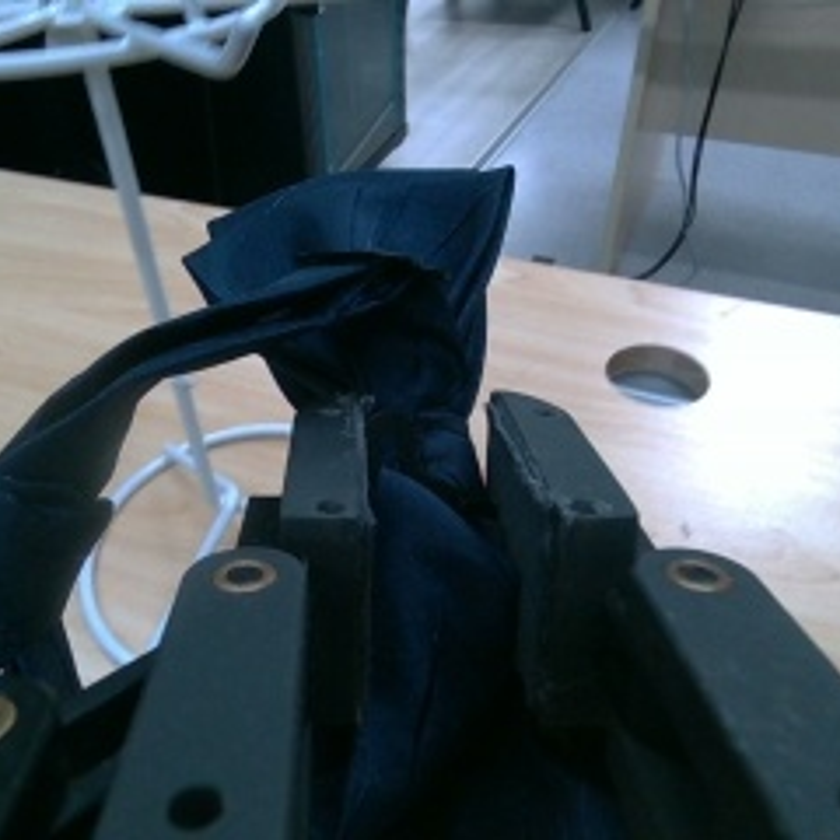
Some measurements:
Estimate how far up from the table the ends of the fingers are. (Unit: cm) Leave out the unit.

16.6

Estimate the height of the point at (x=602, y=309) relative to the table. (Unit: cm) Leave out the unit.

0.0

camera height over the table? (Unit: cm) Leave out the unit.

24.6

